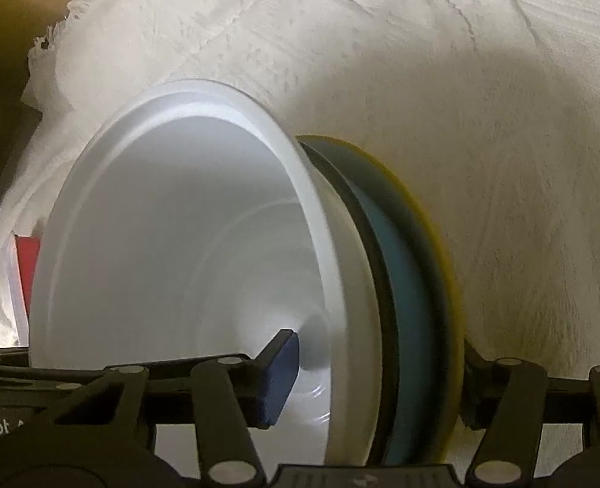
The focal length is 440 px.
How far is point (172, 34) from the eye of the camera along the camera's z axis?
0.411 m

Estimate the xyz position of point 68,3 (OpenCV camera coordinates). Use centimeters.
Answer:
(-30.8, -29.7, 46.0)

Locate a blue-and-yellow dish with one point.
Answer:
(411, 284)

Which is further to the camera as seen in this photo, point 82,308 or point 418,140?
point 418,140

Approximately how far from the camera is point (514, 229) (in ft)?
0.532

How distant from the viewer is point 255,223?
15.7 cm

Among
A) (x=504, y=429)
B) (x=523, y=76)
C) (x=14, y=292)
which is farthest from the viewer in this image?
(x=14, y=292)

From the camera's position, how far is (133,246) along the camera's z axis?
15.5 centimetres

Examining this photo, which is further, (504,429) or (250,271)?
(250,271)

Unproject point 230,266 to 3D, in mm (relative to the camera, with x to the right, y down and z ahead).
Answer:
(-26, 8, 166)

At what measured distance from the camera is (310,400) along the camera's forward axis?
0.513 feet

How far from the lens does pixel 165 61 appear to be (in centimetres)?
41.8

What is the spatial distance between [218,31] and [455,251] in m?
0.300

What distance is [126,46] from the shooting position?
1.448ft

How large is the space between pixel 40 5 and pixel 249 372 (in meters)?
0.603

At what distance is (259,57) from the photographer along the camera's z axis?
1.024 ft

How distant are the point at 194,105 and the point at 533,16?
158 millimetres

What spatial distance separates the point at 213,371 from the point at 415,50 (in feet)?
0.628
